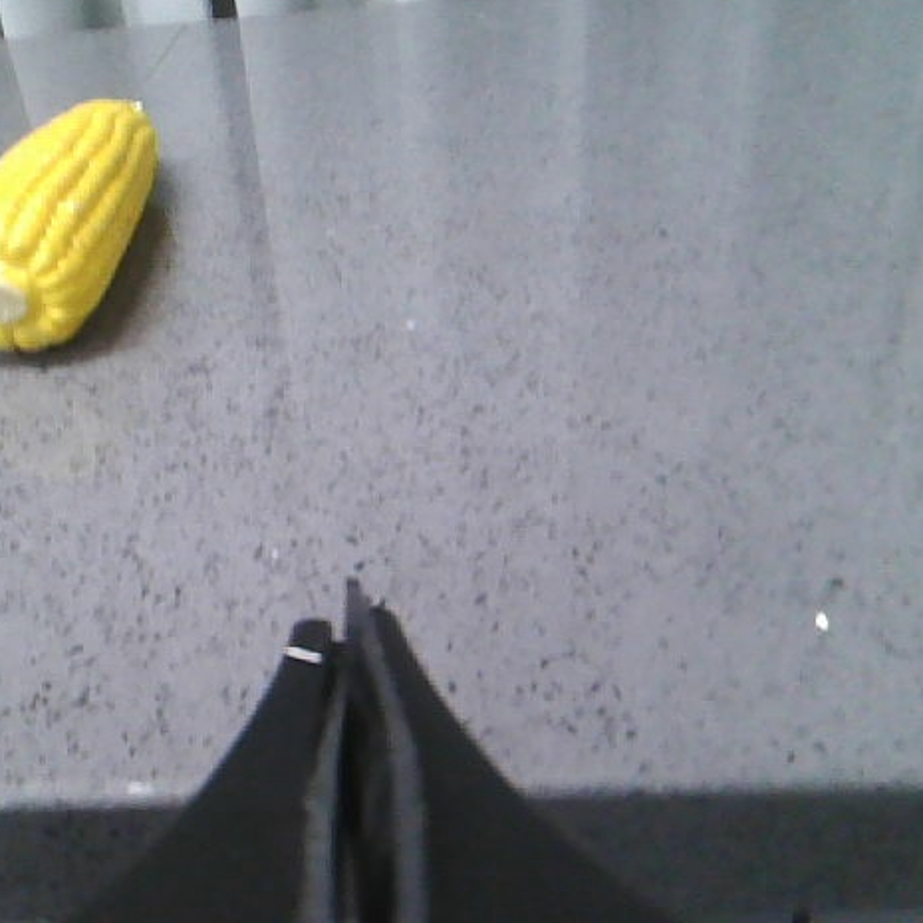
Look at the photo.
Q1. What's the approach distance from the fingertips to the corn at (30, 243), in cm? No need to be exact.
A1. 19 centimeters

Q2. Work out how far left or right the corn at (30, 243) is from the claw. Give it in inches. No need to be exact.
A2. 4 inches left

